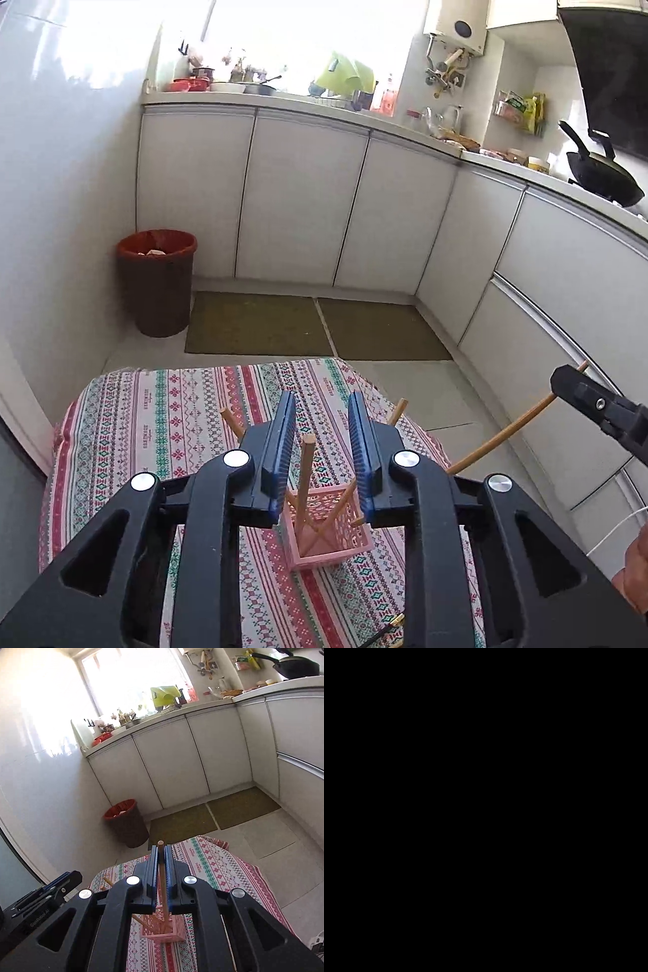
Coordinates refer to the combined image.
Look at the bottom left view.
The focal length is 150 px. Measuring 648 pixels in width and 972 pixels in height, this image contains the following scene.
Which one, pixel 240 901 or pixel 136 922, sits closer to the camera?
pixel 240 901

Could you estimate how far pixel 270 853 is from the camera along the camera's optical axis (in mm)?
623

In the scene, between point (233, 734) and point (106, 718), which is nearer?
point (233, 734)

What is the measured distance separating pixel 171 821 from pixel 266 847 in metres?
0.757

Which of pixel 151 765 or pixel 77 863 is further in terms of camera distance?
pixel 151 765

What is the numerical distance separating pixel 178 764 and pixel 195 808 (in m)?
0.395

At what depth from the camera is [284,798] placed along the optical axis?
71.4 centimetres

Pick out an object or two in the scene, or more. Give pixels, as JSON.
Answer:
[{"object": "pink basket", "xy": [165, 932]}]

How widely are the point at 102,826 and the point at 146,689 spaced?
1.472 metres

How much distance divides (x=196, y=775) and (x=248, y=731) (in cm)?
52.9

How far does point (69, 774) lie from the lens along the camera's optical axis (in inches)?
32.23

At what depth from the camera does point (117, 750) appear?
1036 millimetres

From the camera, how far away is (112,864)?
990 millimetres

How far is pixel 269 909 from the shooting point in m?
0.239

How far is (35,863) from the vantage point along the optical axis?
35.3cm

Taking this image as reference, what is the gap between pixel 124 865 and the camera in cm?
58.0

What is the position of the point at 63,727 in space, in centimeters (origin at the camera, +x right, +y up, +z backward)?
(-69.8, 58.5, -80.1)

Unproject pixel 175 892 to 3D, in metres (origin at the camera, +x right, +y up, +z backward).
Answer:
(0.007, -0.045, -0.076)
